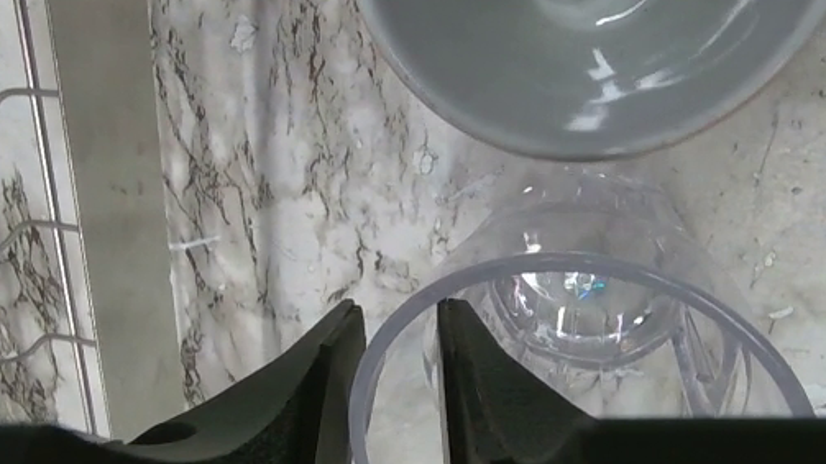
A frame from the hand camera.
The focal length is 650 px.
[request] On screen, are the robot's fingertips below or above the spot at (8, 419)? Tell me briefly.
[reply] The robot's fingertips appear above the spot at (8, 419) in the photo.
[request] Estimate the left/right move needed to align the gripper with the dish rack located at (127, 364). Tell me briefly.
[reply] I'd say 7.2 centimetres to the left.
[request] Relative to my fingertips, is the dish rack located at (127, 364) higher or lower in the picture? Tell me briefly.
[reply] The dish rack located at (127, 364) is lower in the picture.
